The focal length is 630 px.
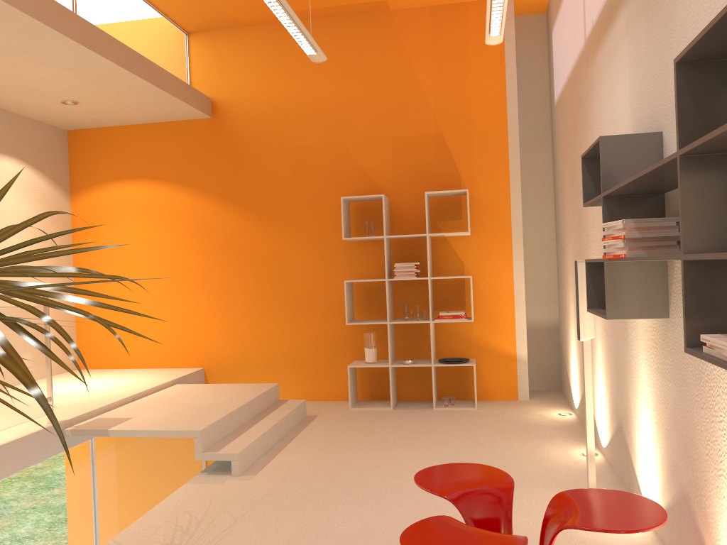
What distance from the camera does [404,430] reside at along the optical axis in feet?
16.7

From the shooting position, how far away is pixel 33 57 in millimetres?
4568

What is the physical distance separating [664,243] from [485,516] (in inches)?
48.3

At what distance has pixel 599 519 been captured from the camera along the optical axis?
2102mm

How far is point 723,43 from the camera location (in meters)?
1.54

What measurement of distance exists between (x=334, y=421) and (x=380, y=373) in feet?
3.09

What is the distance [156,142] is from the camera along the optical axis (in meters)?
6.64

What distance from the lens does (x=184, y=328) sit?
661cm

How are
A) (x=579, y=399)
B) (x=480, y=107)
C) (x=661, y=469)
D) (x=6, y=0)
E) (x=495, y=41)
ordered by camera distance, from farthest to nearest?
(x=480, y=107), (x=579, y=399), (x=495, y=41), (x=6, y=0), (x=661, y=469)

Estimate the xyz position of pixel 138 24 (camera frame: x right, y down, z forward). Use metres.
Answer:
(-2.01, -2.21, 5.61)

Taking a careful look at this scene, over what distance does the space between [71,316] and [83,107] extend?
2.25 m

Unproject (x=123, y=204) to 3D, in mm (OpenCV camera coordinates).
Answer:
(-2564, -723, 6718)

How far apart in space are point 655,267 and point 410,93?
398cm

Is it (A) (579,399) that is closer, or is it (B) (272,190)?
(A) (579,399)

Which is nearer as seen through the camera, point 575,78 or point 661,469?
point 661,469

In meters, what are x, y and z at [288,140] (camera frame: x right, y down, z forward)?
(-0.76, -1.34, 6.39)

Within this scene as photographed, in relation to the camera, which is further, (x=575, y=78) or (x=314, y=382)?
(x=314, y=382)

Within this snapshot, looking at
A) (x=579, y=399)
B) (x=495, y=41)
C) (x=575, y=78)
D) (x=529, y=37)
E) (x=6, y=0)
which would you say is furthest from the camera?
(x=529, y=37)

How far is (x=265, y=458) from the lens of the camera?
14.6 feet

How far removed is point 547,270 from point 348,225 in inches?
82.9

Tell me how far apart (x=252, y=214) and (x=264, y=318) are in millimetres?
1072

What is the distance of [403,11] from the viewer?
6.17 meters

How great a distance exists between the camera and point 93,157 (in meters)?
6.77
